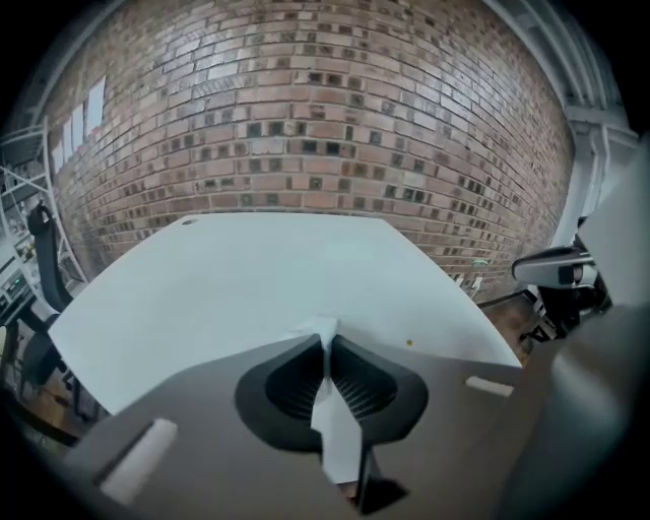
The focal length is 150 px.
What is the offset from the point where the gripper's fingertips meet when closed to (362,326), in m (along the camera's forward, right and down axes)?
(0.054, 0.036, 0.024)

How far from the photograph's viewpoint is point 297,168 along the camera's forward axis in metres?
0.470

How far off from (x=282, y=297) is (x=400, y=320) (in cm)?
15.4

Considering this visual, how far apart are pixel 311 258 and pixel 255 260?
10.3 cm

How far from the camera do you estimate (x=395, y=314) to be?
0.181 m

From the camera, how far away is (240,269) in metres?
0.236

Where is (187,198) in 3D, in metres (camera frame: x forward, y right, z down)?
(0.469, -0.548, -0.245)

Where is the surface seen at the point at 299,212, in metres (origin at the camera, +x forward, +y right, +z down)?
(0.553, -0.092, -0.175)

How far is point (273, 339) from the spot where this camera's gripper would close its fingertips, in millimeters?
74

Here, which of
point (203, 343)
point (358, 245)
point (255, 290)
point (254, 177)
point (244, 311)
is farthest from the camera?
point (254, 177)

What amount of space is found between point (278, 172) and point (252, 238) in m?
0.282

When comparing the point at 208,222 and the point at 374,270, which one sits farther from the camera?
the point at 208,222

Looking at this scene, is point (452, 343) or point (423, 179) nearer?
point (452, 343)

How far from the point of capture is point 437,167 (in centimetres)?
48.1

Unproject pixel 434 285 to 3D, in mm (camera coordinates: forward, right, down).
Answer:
(233, 194, 47)

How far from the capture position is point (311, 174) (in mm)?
485

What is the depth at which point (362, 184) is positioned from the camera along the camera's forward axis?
515mm

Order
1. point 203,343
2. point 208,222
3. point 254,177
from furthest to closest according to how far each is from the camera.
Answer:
1. point 254,177
2. point 208,222
3. point 203,343

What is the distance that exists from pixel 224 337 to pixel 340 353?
0.416 feet

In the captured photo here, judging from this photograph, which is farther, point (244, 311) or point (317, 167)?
point (317, 167)

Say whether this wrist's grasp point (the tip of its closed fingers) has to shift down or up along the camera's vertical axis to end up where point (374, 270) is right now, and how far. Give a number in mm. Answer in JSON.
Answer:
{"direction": "up", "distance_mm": 33}

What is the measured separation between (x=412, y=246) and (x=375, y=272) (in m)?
0.193

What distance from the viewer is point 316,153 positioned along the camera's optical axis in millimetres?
451

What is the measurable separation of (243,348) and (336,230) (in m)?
0.355

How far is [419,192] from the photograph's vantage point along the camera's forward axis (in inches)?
21.10

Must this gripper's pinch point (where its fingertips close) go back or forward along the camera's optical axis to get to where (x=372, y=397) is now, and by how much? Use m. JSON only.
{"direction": "back", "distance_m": 0.048}

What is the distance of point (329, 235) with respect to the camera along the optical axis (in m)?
0.383
